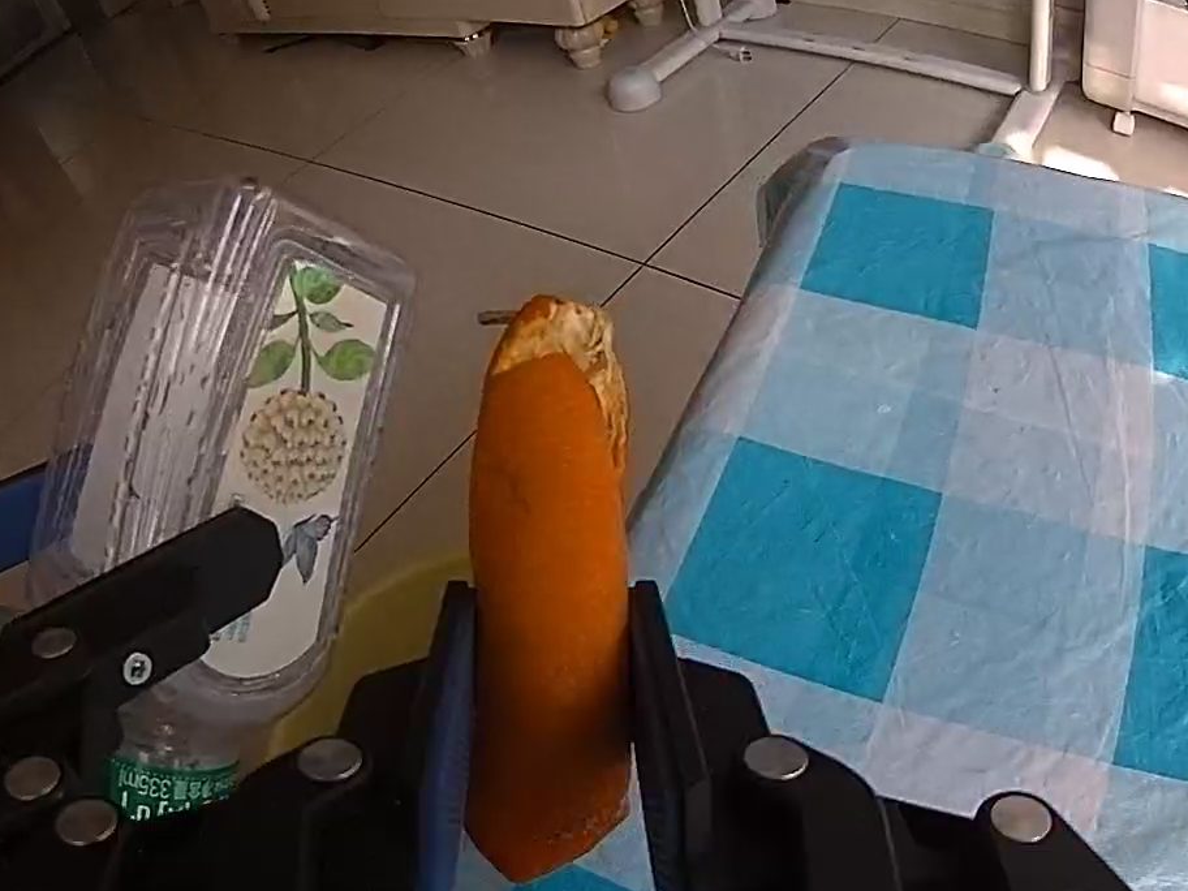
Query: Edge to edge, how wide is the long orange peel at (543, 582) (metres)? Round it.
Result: 0.02 m.
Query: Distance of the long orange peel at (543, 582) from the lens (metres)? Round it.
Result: 0.11 m.
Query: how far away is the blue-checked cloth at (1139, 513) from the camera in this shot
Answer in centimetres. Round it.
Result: 16 cm.
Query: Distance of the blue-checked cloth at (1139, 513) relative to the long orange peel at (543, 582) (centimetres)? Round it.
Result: 15 cm.
